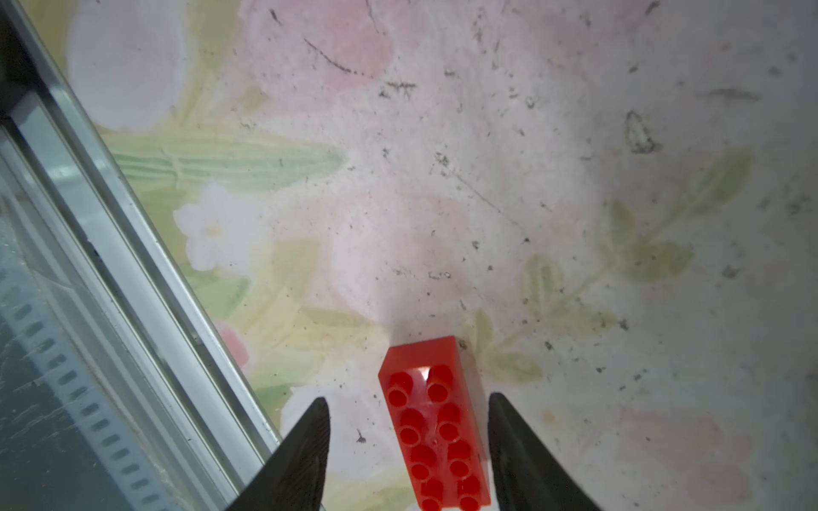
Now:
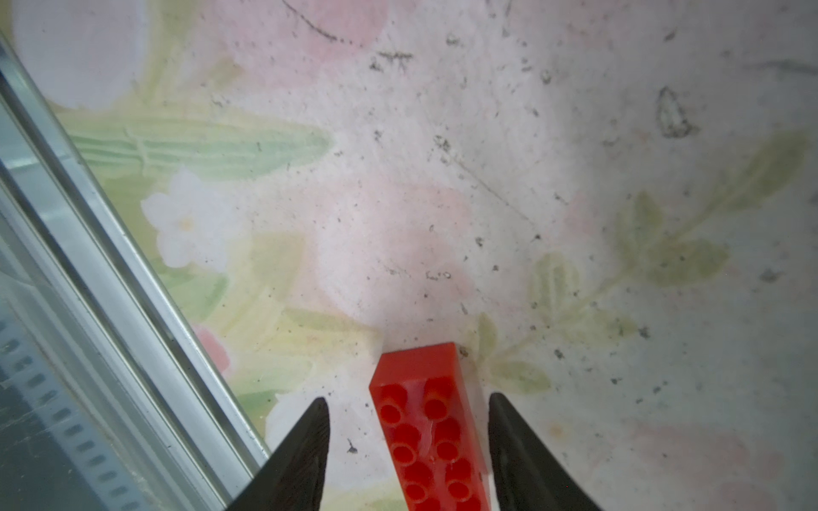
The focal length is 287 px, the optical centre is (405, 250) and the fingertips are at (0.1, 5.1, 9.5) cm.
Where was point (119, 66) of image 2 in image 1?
[160, 94]
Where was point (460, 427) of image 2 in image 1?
[460, 411]
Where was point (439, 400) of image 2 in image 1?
[441, 385]
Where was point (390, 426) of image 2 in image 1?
[397, 409]
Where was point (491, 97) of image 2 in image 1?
[483, 120]
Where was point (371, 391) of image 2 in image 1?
[380, 379]
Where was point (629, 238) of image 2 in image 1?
[606, 240]
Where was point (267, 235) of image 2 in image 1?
[286, 241]
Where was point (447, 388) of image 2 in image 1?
[449, 375]
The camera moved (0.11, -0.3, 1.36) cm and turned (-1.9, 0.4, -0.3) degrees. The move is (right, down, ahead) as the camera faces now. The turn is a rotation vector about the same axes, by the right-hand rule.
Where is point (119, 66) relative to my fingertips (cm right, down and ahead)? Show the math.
In image 1: (160, 94)
Lens distortion: small
Corrected for the turn = (160, 94) rotated by (1.9, -0.4, 0.3) degrees = (153, 79)
Shift in x = 153 − 119 = 34 px
Pixels from centre = 153 − 405 = -252 px
Depth = (focal length × move right − pixels from centre × move ahead) ÷ shift = (287 × 0.11 − (-252) × 1.36) ÷ 34 = (31.57 − (-342.72)) ÷ 34 = 374.29 ÷ 34 = 11.0 cm
Right of the camera ≈ -11.0 cm
Down from the camera ≈ -6.6 cm
From the fingertips = (right, down, depth) − fingertips = (-11.0, -6.6, 11.0) − (0.1, 5.1, 9.5) = (-11.1, -11.7, 1.5) cm
If I closed now, would that point be between the fingertips? no
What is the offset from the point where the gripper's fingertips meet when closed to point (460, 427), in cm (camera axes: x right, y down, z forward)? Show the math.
In image 1: (460, 411)
Lens distortion: small
Corrected for the turn = (460, 411) rotated by (1.9, -0.4, 0.3) degrees = (456, 399)
Shift in y = 399 − 427 = -28 px
Pixels from centre = 399 − 250 = 149 px
Depth = (focal length × move down − pixels from centre × move ahead) ÷ shift = (287 × (-0.3) − 149 × 1.36) ÷ (-28) = (-86.1 − 202.64) ÷ (-28) = -288.74 ÷ (-28) = 10.3 cm
Right of the camera ≈ 2.0 cm
Down from the camera ≈ 6.0 cm
From the fingertips = (right, down, depth) − fingertips = (2.0, 6.0, 10.3) − (0.1, 5.1, 9.5) = (1.9, 0.9, 0.8) cm
If I closed now, would that point be between the fingertips? maybe
